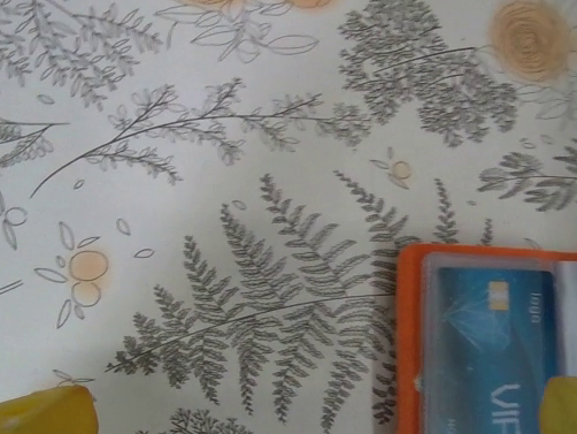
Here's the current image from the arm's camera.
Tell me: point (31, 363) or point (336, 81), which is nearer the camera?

Point (31, 363)

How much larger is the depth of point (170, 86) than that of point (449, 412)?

2.5 cm

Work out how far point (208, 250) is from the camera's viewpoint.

16.9 cm

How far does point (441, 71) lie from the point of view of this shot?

19.5 cm

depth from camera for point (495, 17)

20.3 cm

